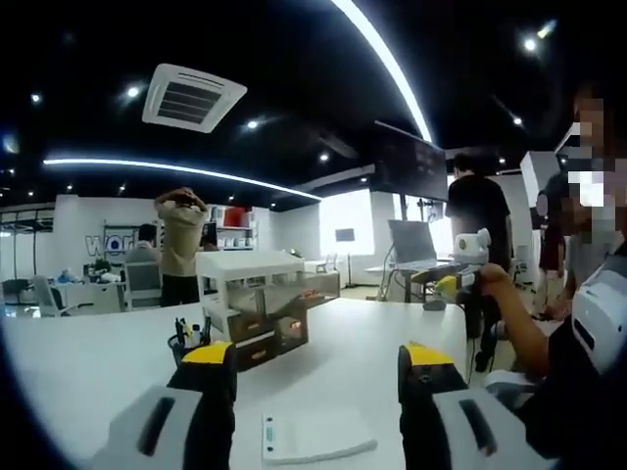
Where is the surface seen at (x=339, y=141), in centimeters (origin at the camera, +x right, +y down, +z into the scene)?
(39.1, -187.5, 326.1)

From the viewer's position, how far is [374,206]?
16.517ft

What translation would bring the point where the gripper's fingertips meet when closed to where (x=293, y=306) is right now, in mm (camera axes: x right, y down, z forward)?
(-37, 47, 211)

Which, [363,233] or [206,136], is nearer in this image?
[206,136]

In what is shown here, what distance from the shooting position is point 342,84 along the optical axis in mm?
1877

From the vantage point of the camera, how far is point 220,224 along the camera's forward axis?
16.104 ft

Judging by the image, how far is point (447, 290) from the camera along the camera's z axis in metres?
0.305

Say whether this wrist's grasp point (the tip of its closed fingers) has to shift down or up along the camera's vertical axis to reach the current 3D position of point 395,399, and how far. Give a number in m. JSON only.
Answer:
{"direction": "down", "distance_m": 0.191}

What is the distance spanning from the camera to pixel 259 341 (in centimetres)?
39.0

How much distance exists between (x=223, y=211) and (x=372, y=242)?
12.879 feet

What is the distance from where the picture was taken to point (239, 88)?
1.329 meters

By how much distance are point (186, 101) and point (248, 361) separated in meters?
2.142

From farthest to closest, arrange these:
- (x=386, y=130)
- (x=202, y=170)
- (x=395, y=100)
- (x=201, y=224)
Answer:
1. (x=202, y=170)
2. (x=395, y=100)
3. (x=201, y=224)
4. (x=386, y=130)

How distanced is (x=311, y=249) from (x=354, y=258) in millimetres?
1222

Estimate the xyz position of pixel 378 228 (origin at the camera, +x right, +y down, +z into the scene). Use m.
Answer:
(1.527, -0.496, 4.965)

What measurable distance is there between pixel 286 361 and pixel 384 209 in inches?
196.46

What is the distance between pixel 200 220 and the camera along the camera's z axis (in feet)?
5.097

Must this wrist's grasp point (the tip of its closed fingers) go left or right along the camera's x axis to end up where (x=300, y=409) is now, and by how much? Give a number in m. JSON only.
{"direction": "left", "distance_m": 0.024}

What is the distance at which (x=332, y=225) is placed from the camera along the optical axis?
549.3 cm

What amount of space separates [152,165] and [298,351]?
3598 millimetres

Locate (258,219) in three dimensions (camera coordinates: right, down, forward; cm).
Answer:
(-182.2, -89.1, 618.2)

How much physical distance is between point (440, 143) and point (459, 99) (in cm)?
121.6

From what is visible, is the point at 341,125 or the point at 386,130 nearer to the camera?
the point at 386,130

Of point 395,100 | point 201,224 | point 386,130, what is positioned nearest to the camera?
point 386,130

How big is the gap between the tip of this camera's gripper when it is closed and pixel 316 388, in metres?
0.272

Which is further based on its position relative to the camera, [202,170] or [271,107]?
[202,170]

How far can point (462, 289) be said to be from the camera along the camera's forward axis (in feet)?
1.041
